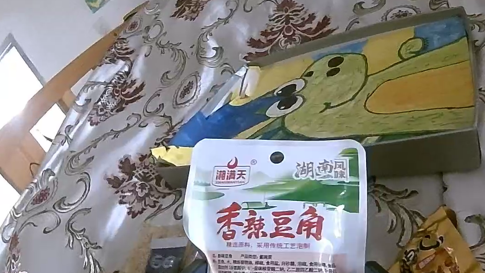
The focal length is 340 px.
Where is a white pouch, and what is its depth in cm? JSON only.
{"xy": [276, 213], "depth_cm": 15.5}
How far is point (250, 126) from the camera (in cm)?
43.7
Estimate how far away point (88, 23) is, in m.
1.12
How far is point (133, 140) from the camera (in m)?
0.51
